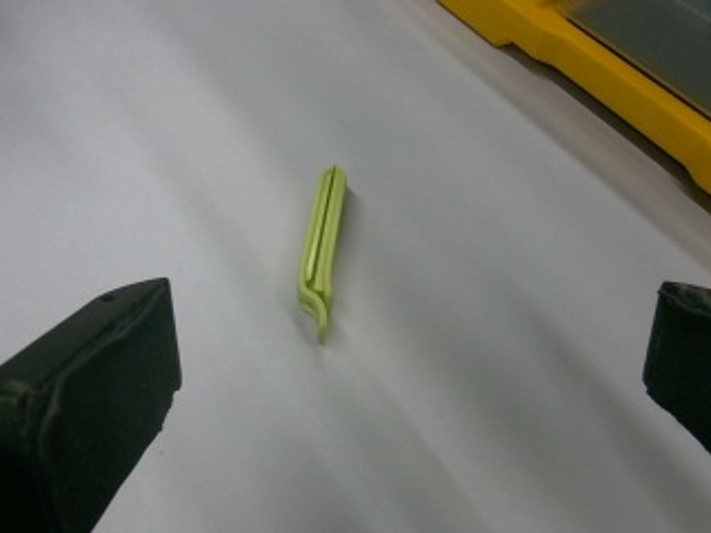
How far does pixel (363,61) lie from the point of view of this shot? Tell me briefly. Answer: Pixel (363,61) lies at roughly 23.8 centimeters from the camera.
Tell me the distance from the viewpoint to pixel (69,292). Tell me briefly. Answer: The camera sees pixel (69,292) at a depth of 16.2 centimeters.
distance camera pixel (92,287)
Tell me briefly. Answer: From where the picture was taken, pixel (92,287) is about 16.3 centimeters away.
What's the depth to pixel (74,227)? Tell me briefly. Answer: The distance between the lens and pixel (74,227) is 17.5 centimeters.
In the actual world, pixel (363,491) is how far from pixel (196,238)? Tell me briefly. Answer: Pixel (363,491) and pixel (196,238) are 10.3 centimeters apart.
Depth check: which is nearer the camera, pixel (363,491) or pixel (196,238)? Tell me briefly. Answer: Checking pixel (363,491) against pixel (196,238), the one with less depth is pixel (363,491).
Quick one: depth of pixel (625,327)? Tell me briefly. Answer: From the viewpoint of this photo, pixel (625,327) is 16.9 centimeters away.
dist pixel (69,292) to pixel (74,227)? Tell me briefly. Answer: The Euclidean distance from pixel (69,292) to pixel (74,227) measures 2.7 centimeters.
